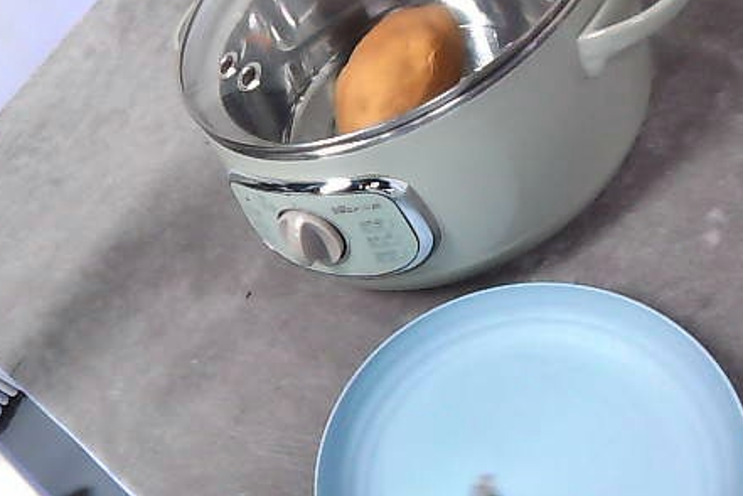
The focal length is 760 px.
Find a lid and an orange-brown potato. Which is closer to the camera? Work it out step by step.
Lid: at (273, 32), depth ~ 46.8 cm
Orange-brown potato: at (408, 59), depth ~ 41.6 cm
Comparison: 41.6 < 46.8
Closer: orange-brown potato
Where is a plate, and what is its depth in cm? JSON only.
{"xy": [565, 392], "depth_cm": 38.3}
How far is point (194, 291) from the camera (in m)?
0.554
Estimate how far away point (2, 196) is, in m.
0.750
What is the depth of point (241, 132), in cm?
40.7
